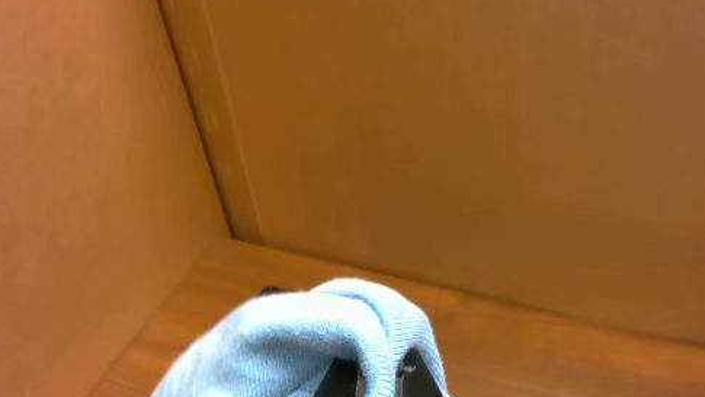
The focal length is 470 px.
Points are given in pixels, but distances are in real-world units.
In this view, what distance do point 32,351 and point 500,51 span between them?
693mm

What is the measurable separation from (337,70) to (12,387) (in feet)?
1.89

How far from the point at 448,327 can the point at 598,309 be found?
9.98 inches

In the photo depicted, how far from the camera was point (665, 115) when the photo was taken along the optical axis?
0.52m

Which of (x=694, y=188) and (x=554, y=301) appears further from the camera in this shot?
(x=554, y=301)

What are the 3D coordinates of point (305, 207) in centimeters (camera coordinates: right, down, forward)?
(-8.1, 1.6, 84.2)

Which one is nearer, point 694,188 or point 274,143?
point 694,188

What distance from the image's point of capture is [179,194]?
0.83 metres

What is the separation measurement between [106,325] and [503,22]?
70.5 centimetres

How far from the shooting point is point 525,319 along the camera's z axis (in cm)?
81.4

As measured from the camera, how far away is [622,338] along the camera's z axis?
0.78m

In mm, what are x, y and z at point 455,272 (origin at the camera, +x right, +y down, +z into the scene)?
(184, 131, 828)

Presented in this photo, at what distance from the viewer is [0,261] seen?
0.56m

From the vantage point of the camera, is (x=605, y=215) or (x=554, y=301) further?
(x=554, y=301)

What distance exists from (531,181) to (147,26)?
0.58 metres

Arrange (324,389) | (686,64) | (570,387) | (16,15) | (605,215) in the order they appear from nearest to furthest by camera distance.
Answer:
1. (324,389)
2. (686,64)
3. (16,15)
4. (605,215)
5. (570,387)

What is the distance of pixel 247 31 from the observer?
2.103 feet

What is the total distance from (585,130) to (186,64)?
0.57m

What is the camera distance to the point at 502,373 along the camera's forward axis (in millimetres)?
733

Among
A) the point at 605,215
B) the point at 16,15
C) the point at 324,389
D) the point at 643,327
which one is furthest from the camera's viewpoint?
the point at 643,327

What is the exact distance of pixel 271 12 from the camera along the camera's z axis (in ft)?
2.00

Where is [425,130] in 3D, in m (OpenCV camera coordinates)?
(0.101, -0.094, 0.647)

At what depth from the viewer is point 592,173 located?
1.976 feet
